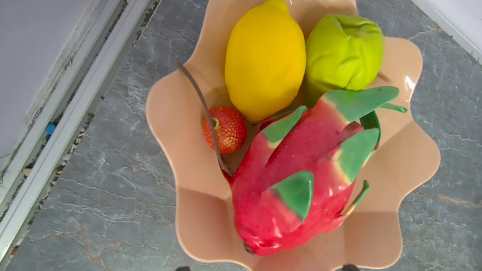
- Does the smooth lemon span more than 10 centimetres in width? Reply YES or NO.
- NO.
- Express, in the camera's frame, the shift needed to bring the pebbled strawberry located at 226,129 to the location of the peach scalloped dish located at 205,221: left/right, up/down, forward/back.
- 1.7 centimetres left, 6.8 centimetres down, 0.3 centimetres forward.
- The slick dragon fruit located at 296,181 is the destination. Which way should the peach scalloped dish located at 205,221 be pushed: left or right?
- Right.
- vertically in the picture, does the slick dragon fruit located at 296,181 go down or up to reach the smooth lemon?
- Up.
